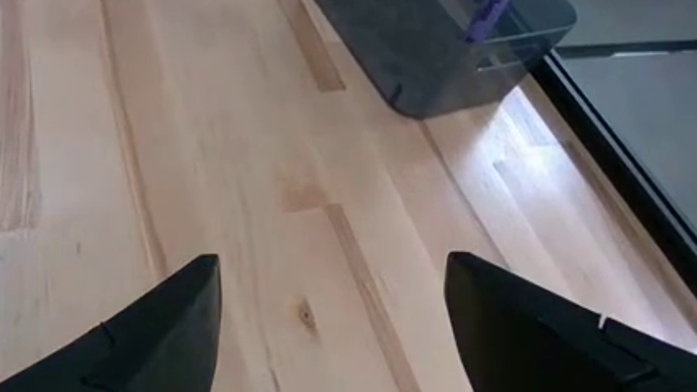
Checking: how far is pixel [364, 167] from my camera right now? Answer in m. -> ~0.375 meters
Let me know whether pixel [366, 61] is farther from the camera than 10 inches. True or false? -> true
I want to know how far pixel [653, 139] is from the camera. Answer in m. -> ~1.941 meters
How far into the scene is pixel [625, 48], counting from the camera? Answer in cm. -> ~224.6 centimeters
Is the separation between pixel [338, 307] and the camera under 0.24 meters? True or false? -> false
